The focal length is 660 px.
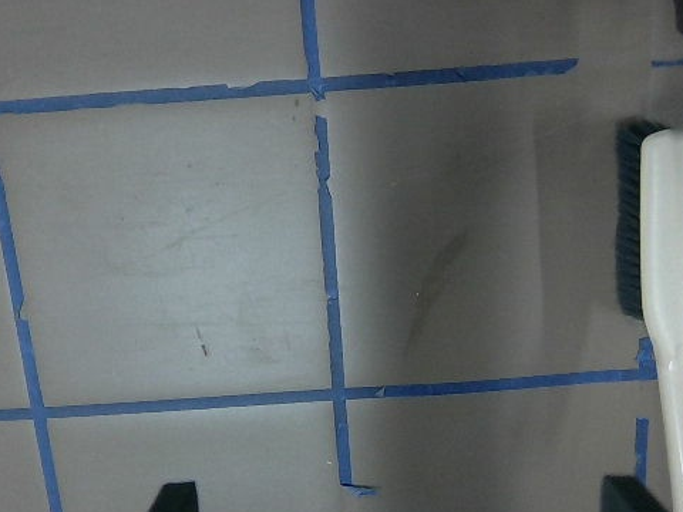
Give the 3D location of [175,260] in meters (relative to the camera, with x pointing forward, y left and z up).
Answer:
(0.499, 0.125, -0.004)

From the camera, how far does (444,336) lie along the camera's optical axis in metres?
0.512

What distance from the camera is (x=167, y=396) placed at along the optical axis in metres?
0.523

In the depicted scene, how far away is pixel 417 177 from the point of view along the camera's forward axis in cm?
48.4

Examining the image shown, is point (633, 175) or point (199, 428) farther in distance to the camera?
point (199, 428)

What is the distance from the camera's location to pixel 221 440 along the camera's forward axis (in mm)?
532

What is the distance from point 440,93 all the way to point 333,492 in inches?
12.94

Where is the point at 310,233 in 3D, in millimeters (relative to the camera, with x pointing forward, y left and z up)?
(494, 23, 17)

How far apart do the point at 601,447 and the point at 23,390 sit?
46.5cm

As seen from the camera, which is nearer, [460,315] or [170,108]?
[170,108]

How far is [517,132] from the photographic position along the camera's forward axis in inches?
18.77

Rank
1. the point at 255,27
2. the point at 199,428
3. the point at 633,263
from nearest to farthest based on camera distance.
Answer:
1. the point at 255,27
2. the point at 633,263
3. the point at 199,428

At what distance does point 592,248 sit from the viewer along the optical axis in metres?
0.496

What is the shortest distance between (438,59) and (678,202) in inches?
7.35

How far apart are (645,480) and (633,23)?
35.9cm

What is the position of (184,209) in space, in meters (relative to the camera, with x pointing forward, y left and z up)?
(0.490, 0.116, 0.034)

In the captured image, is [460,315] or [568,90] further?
[460,315]

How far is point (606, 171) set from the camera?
19.01 inches

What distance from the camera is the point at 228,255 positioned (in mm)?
498

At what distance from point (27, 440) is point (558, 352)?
1.409 ft

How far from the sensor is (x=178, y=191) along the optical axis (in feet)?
1.597

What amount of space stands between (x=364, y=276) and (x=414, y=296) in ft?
0.136

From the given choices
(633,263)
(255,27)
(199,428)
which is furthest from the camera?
(199,428)
